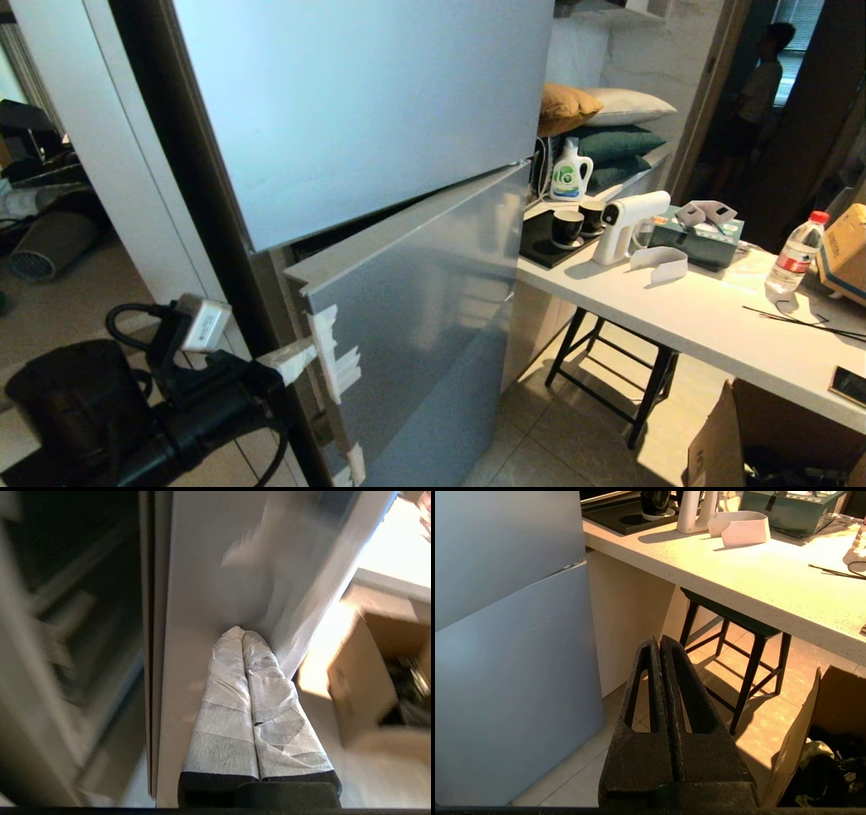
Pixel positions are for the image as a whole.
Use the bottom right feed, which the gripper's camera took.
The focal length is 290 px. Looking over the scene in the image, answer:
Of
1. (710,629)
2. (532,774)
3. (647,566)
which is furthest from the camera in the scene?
(710,629)

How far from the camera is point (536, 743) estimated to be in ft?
3.115

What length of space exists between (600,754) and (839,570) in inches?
39.10

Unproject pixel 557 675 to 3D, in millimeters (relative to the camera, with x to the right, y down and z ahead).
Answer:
(-284, 67, 866)

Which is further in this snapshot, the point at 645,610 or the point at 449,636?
the point at 645,610

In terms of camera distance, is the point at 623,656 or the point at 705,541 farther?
the point at 623,656

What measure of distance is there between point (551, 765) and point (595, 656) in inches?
18.83

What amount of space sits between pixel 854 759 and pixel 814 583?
0.875m

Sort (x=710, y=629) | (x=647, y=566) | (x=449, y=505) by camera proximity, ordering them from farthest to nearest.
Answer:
(x=710, y=629)
(x=647, y=566)
(x=449, y=505)

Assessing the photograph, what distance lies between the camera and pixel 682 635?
50.17 inches

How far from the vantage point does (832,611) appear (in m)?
0.517

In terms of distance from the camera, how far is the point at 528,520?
58.8 cm

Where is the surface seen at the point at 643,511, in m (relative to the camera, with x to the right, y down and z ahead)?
(-0.022, -0.406, 0.830)

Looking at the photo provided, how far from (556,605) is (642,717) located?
750mm

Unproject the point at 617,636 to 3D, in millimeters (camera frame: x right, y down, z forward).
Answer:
(-132, -65, 1125)

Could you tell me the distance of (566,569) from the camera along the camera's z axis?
28.39 inches

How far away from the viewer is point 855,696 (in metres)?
1.070

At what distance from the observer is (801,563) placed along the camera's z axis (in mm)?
647

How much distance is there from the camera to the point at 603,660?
1.134 meters

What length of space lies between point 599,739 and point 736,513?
0.957 metres

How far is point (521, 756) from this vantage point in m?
0.921

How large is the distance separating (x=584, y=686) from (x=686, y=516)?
61.9 cm

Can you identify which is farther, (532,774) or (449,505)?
(532,774)
